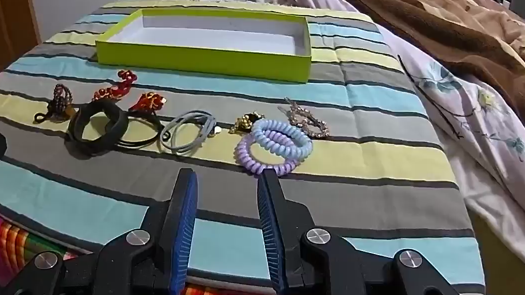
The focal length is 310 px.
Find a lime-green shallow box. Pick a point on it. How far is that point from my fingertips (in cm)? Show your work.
Where the fingertips would meet: pixel (227, 186), depth ~ 12.9 cm
Lime-green shallow box: pixel (201, 56), depth ~ 35.9 cm
Forward = object depth - fingertip depth = 35.9 - 12.9 = 23.0 cm
Right of the fingertips ~ -2.9 cm
Down from the fingertips ~ -9.0 cm
Total distance = sqrt(forward**2 + right**2 + down**2) = sqrt(23.0**2 + (-2.9)**2 + (-9.0)**2) = 24.9 cm
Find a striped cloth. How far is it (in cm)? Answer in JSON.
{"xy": [376, 180], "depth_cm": 22.4}
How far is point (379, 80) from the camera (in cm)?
35.2
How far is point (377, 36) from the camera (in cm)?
48.5
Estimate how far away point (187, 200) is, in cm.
9.9
